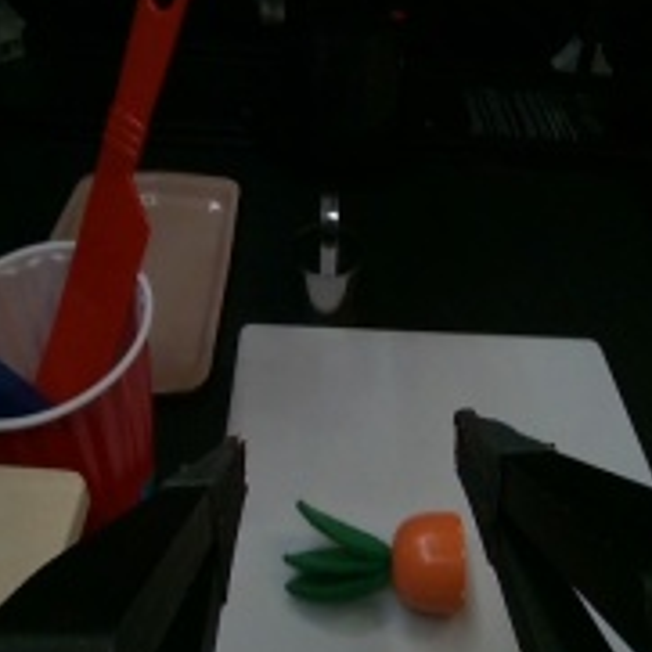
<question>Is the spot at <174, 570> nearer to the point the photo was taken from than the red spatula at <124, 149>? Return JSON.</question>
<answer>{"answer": true}</answer>
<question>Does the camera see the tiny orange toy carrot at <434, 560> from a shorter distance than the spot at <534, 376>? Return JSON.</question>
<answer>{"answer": true}</answer>
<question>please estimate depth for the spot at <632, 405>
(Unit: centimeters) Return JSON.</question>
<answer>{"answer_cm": 39.5}</answer>
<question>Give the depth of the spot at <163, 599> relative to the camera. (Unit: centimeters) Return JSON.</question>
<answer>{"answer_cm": 8.8}</answer>
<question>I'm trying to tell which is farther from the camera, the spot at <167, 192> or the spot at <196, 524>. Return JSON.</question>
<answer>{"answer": "spot at <167, 192>"}</answer>
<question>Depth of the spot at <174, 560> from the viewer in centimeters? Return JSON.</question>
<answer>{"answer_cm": 9.2}</answer>
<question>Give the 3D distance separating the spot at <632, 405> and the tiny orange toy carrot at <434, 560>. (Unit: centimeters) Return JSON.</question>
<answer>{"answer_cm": 20.8}</answer>
